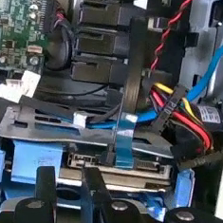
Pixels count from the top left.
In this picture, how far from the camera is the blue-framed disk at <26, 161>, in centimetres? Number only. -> 20.6
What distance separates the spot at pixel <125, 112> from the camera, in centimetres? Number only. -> 17.8
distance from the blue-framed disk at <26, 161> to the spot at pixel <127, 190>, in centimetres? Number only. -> 6.1
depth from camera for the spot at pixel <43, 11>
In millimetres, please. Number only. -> 325
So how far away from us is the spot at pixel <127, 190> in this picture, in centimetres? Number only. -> 22.6
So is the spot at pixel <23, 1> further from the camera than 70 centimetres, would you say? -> No.
